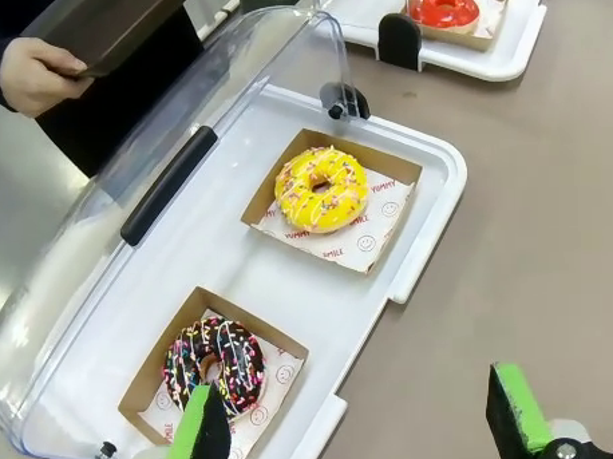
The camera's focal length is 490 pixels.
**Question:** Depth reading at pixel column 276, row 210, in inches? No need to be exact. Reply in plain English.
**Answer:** The depth is 20 inches.

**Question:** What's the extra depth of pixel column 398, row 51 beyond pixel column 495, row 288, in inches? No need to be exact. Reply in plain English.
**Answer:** Close to 5 inches.

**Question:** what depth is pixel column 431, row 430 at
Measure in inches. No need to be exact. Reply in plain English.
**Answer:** Maybe 15 inches.

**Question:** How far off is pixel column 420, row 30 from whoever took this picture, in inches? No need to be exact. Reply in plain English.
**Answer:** It's roughly 21 inches from the lens.

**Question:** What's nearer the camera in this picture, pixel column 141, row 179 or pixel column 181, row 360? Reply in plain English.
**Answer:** It looks like pixel column 141, row 179 is nearer.

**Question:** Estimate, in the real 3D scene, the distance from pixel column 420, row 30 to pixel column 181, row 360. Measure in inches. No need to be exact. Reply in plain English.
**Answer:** That's roughly 18 inches.

